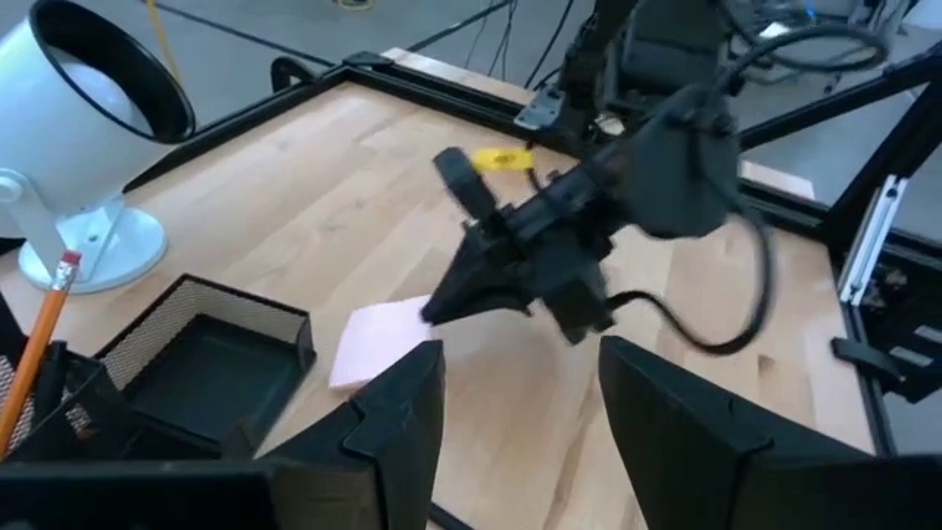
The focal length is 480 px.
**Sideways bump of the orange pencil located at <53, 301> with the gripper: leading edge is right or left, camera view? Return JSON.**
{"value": "left"}

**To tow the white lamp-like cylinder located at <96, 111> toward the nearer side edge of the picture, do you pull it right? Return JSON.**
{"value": "no"}

